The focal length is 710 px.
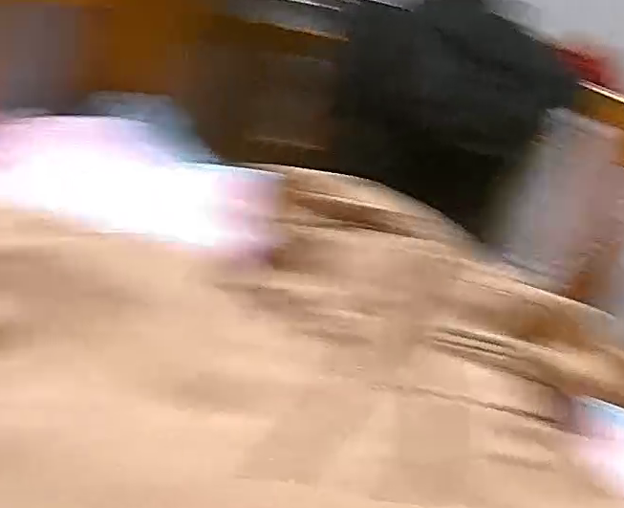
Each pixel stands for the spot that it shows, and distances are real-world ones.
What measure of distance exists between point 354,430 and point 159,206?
0.297 metres

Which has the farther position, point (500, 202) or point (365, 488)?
point (500, 202)

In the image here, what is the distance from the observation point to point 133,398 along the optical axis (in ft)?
1.214

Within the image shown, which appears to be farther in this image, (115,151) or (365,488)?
(115,151)

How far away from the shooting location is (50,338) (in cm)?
39.2

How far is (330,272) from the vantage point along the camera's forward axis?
1.656ft

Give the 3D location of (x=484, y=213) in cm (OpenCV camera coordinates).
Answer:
(24.2, -6.1, 99.1)

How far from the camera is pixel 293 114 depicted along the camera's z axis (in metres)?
1.162

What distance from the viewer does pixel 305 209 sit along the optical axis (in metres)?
0.538

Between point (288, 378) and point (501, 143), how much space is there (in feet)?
1.986

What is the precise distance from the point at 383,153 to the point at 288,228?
1.678 ft

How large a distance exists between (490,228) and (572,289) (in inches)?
15.69

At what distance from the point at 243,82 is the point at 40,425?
784mm

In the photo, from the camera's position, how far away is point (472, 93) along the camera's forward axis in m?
0.904

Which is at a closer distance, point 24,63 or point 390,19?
point 24,63

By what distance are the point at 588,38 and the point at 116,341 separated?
2.093 meters

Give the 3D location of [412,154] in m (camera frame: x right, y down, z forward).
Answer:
(0.138, -0.138, 0.973)

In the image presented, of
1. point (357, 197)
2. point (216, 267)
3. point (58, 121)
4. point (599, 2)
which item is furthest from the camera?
point (599, 2)

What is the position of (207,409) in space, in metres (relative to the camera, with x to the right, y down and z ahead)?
(-0.057, 0.085, 0.383)

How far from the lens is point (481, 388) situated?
1.511 ft

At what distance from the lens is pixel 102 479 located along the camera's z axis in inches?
12.21

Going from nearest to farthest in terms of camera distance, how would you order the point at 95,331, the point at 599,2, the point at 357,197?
1. the point at 95,331
2. the point at 357,197
3. the point at 599,2

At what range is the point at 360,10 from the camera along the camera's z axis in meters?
1.061
